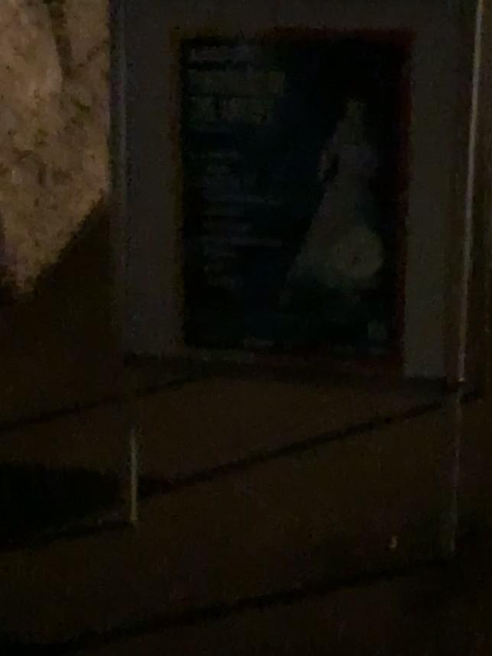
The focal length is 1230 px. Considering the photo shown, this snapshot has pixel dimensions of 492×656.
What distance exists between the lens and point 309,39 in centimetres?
205

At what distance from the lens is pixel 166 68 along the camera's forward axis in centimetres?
213

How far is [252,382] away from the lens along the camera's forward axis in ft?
8.69

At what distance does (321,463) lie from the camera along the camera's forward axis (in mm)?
2507

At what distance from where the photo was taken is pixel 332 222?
212 centimetres

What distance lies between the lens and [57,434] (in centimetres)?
266

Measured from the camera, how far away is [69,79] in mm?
3650

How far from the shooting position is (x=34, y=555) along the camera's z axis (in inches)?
91.0

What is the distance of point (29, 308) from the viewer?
127 inches
